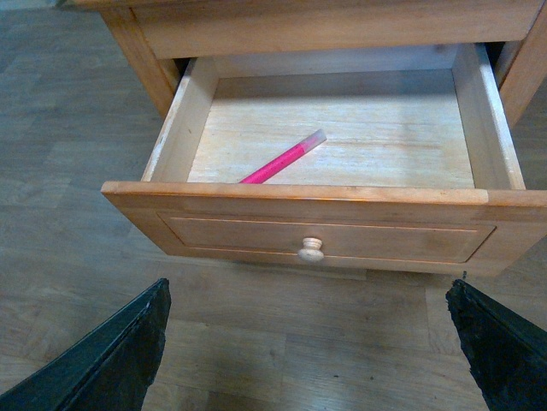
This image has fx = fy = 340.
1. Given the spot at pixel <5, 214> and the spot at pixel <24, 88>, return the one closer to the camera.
spot at pixel <5, 214>
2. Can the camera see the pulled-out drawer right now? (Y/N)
Y
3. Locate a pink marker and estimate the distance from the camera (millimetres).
<282, 159>, 402 mm
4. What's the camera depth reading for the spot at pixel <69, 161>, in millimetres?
889
